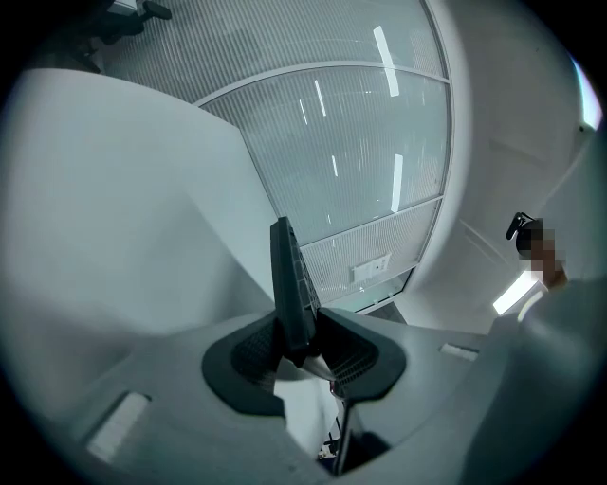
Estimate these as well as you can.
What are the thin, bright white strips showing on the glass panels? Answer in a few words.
Reflections of lights
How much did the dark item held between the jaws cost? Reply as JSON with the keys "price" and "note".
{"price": null, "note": "The price can't be told from the photo."}
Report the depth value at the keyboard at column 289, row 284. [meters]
0.11
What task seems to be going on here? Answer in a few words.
Gripping and moving a keyboard
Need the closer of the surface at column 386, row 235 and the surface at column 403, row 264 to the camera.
surface at column 386, row 235
